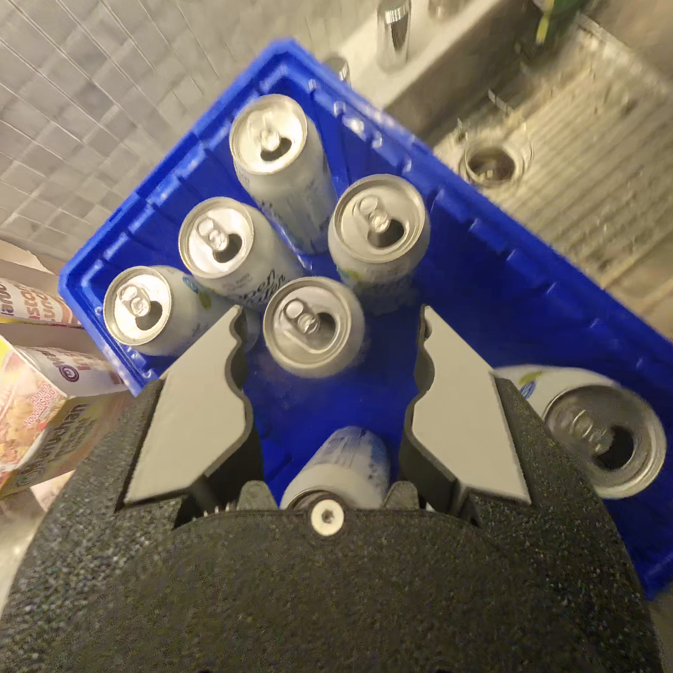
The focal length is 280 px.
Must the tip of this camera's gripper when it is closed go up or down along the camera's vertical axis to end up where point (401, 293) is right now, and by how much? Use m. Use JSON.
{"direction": "up", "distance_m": 0.020}

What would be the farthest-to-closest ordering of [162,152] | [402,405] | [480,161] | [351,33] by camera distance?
[480,161], [351,33], [162,152], [402,405]

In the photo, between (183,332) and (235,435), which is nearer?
(235,435)

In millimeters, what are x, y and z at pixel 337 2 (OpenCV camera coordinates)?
(1, -447, 378)

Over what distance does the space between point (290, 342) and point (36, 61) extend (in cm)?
35.2

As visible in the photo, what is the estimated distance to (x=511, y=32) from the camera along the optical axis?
1.566ft

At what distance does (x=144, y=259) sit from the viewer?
261 millimetres

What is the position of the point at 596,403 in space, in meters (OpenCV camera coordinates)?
(0.131, 0.034, 0.142)

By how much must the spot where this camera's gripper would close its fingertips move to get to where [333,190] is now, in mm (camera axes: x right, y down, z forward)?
(-2, -108, 85)

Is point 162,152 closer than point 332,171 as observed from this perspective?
No

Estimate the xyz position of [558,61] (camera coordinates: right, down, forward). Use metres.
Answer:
(0.425, -0.525, 0.540)

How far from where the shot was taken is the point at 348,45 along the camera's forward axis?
427 mm

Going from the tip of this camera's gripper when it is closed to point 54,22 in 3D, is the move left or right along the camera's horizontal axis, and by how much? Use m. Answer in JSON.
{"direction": "left", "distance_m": 0.240}

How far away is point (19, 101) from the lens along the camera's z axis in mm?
260

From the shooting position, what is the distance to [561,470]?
6.4 cm

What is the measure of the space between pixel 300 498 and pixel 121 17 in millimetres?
440

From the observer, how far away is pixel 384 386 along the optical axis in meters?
0.277

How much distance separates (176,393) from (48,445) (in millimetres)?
223

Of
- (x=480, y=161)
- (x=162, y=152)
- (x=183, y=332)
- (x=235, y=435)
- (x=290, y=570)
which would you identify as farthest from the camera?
(x=480, y=161)

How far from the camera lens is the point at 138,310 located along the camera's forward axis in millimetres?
192

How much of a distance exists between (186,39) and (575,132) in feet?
2.133

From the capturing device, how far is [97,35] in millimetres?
262

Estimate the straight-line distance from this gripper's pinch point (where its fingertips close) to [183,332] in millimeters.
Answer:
116

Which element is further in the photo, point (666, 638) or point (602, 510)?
point (666, 638)

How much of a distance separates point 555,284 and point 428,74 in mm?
429

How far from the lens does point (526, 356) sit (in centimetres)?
25.7

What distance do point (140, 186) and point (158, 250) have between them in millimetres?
53
